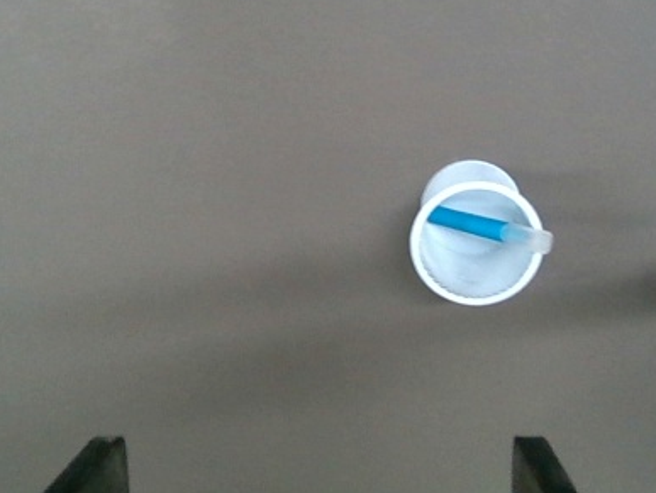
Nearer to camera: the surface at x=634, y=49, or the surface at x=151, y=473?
the surface at x=634, y=49

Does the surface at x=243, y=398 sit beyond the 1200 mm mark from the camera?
no

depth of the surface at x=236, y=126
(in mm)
543 mm

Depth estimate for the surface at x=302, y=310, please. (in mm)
587 mm

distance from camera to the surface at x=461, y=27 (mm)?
497 mm

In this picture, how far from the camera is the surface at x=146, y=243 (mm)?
585 mm

